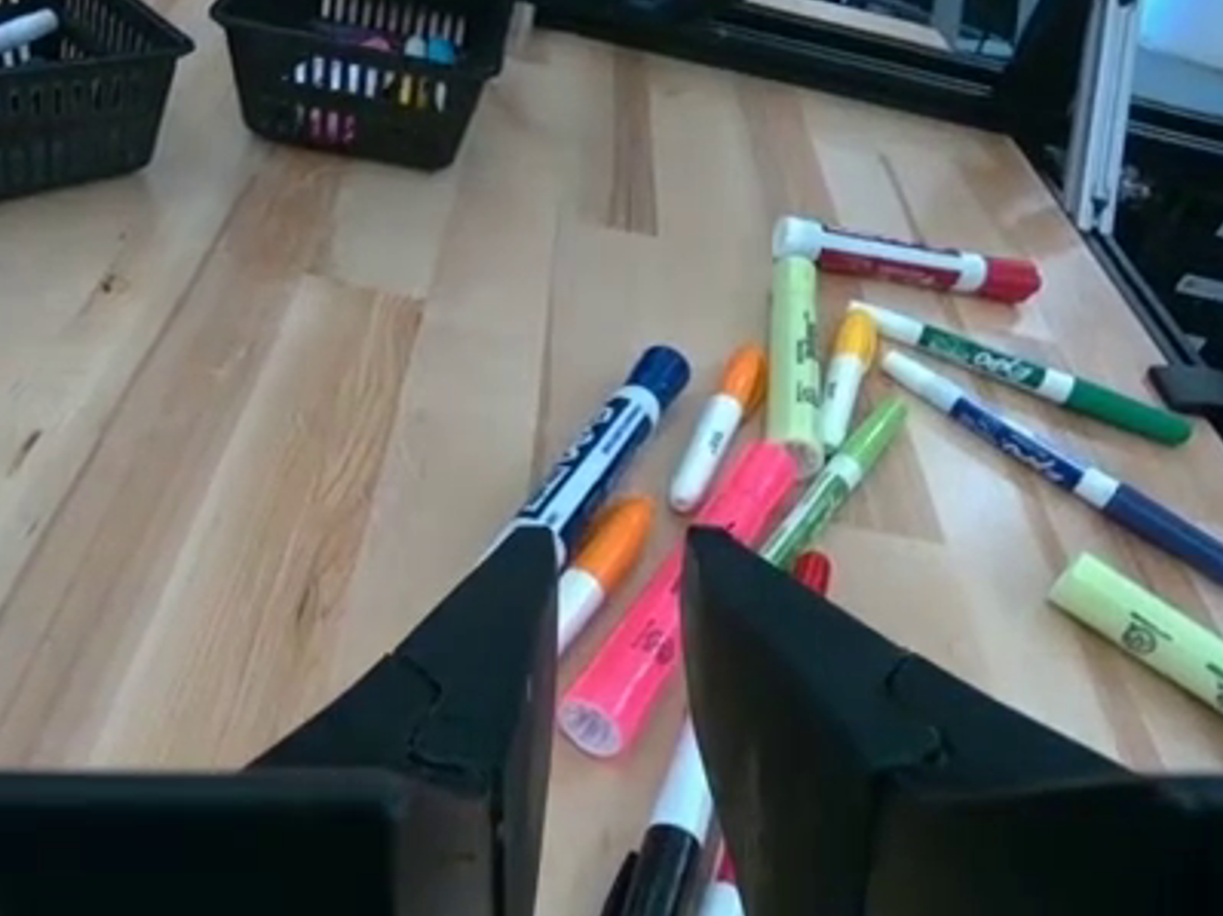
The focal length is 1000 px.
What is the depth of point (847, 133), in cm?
55.2
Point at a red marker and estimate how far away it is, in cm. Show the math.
Position in the image: (1000, 277)
Opposite edges: (773, 237), (1039, 286)
Size in the image = sqrt((1039 - 773)^2 + (286 - 237)^2) = 270 px
Actual size ≈ 12.1 cm
Distance from the camera = focal length * actual size / size in the image = 1000 * 12.1 / 270 = 44.8 cm
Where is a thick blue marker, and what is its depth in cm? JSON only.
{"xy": [1111, 497], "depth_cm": 33.3}
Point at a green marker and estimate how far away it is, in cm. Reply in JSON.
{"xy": [1055, 384], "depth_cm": 37.9}
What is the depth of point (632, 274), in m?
0.393
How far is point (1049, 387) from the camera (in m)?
0.379
